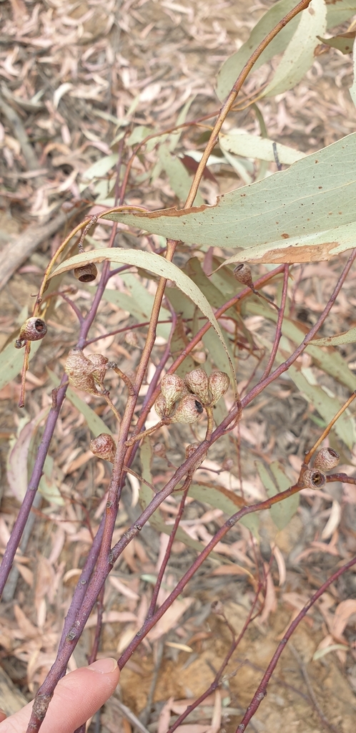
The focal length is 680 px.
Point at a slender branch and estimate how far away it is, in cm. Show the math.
Position in the image: (169, 550)
Endpoints: (148, 617), (190, 477)
Span in the image = √((190 − 148)² + (617 − 477)²) = 146 px
Actual span ≈ 5.6 cm
Distance from the camera = focal length × actual span ÷ span in the image = 680 × 5.6 ÷ 146 = 26.1 cm
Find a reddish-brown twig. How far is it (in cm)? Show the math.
Position in the image: (279, 323)
Endpoints: (267, 376), (288, 265)
Span in the image = √((288 − 267)² + (376 − 265)²) = 113 px
Actual span ≈ 3.8 cm
Distance from the camera = focal length × actual span ÷ span in the image = 680 × 3.8 ÷ 113 = 22.9 cm
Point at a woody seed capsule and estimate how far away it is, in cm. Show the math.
Position in the image: (85, 370)
Endpoints: (70, 349), (99, 393)
Span in the image = √((99 − 70)² + (393 − 349)²) = 53 px
Actual span ≈ 1.6 cm
Distance from the camera = focal length × actual span ÷ span in the image = 680 × 1.6 ÷ 53 = 20.5 cm
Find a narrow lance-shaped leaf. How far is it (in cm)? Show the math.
Position in the image: (153, 268)
Endpoints: (77, 254), (220, 329)
Span in the image = √((220 − 77)² + (329 − 254)²) = 161 px
Actual span ≈ 4.8 cm
Distance from the camera = focal length × actual span ÷ span in the image = 680 × 4.8 ÷ 161 = 20.3 cm
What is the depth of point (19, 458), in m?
0.348
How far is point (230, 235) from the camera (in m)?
0.224
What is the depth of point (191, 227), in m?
0.217
